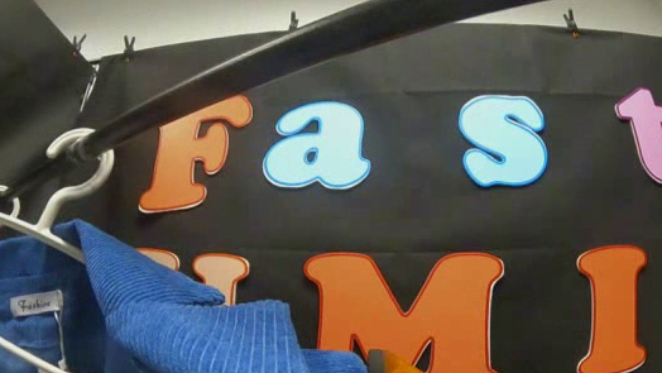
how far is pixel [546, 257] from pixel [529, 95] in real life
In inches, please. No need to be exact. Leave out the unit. 18
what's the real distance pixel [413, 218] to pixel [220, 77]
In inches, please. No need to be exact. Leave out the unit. 26
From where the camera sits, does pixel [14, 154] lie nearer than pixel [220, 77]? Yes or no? No.
